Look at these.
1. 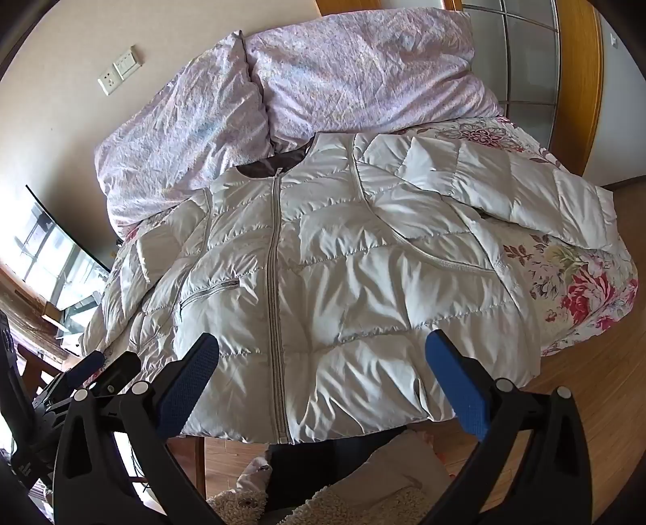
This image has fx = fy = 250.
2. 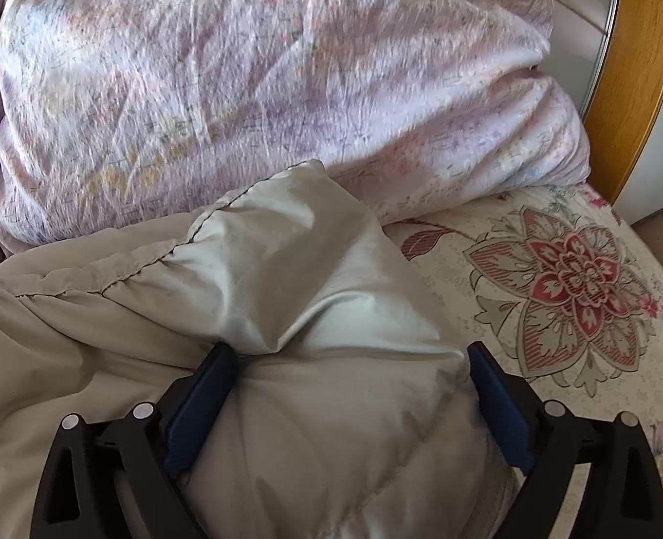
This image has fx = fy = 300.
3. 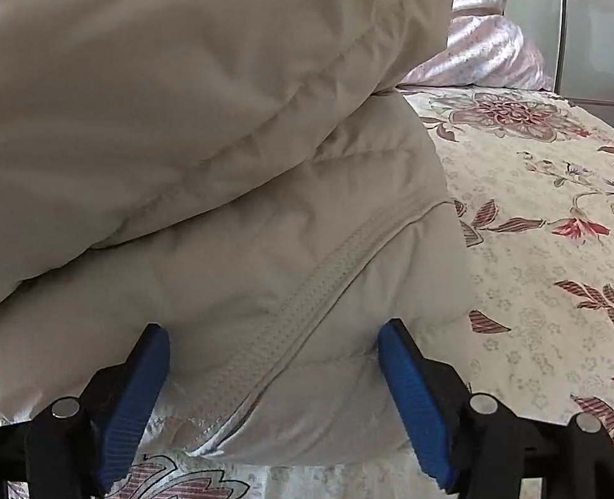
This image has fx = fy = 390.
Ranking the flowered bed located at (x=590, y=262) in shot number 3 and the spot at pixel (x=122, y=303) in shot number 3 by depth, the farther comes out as the flowered bed located at (x=590, y=262) in shot number 3.
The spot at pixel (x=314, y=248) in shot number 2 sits 112 millimeters from the camera.
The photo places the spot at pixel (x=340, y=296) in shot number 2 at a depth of 106 millimeters.
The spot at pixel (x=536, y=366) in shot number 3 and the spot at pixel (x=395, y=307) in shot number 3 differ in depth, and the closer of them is the spot at pixel (x=395, y=307) in shot number 3.
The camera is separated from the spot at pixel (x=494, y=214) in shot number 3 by 236 millimeters.
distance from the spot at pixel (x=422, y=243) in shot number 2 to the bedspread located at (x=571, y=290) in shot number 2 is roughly 113 millimeters
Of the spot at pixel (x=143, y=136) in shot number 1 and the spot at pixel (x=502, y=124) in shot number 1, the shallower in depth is the spot at pixel (x=502, y=124) in shot number 1.
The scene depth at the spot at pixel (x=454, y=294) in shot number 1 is 225 millimeters.
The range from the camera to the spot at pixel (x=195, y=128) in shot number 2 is 134 millimeters.
